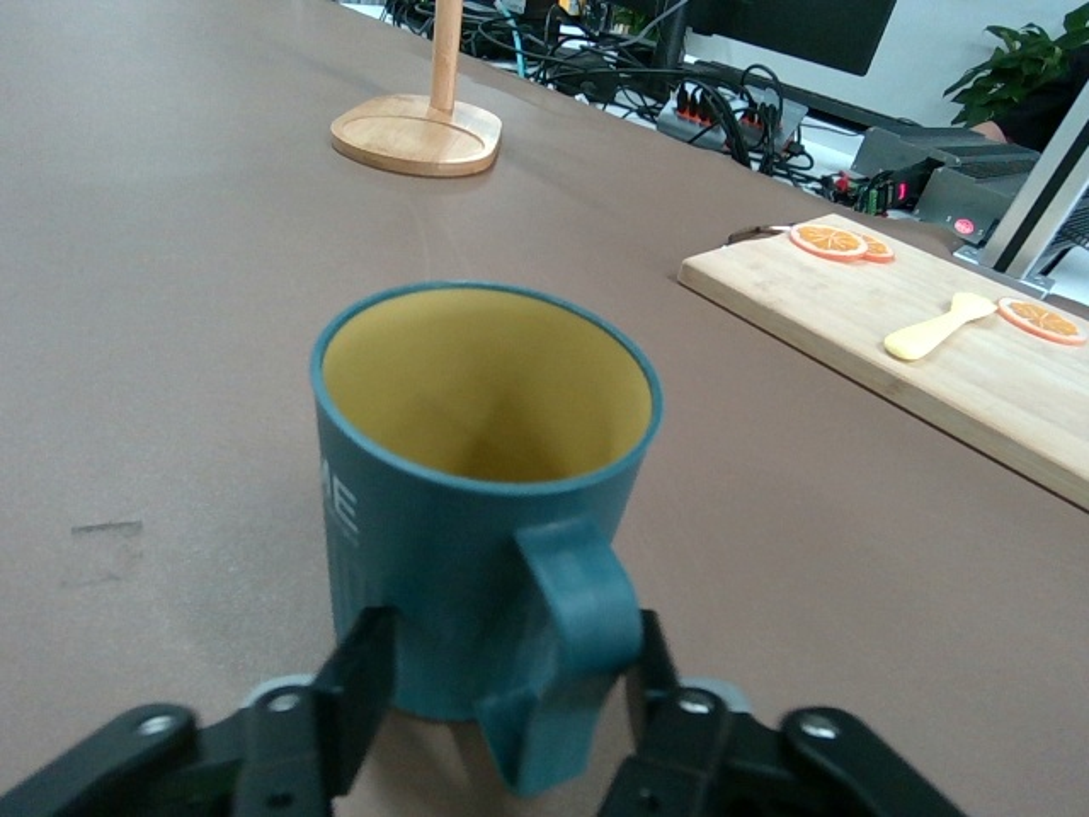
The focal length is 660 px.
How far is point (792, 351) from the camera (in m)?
0.398
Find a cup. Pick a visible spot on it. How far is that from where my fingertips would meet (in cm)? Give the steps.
Where the fingertips would meet: at (508, 665), depth ≈ 16.4 cm
Cup: at (489, 416), depth ≈ 19.3 cm
Ahead = object depth - fingertip depth = 19.3 - 16.4 = 2.9 cm
Right of the fingertips ≈ -0.7 cm
Down from the fingertips ≈ -6.2 cm
Distance = √(ahead² + right² + down²) = √(2.9² + (-0.7)² + (-6.2)²) = 6.9 cm
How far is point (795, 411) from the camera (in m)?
0.346
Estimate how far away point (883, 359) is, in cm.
37.4
